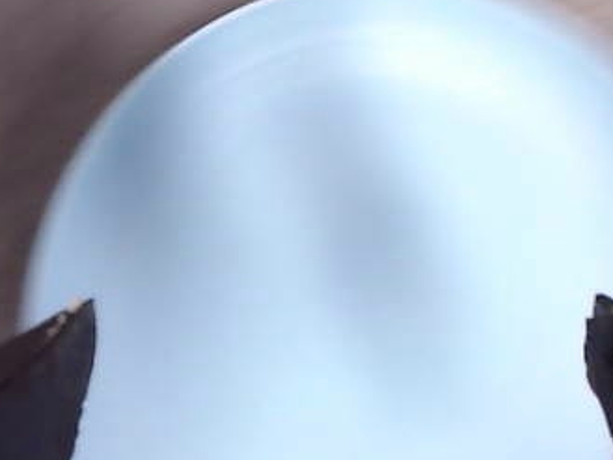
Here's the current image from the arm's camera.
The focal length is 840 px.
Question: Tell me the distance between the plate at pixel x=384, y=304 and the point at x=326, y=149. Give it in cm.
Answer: 5.0 centimeters

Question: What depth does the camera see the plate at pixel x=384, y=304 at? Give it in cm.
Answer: 25.1 centimeters

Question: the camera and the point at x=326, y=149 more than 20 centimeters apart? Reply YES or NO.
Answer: YES

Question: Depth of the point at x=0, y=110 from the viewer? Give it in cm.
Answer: 25.3 centimeters

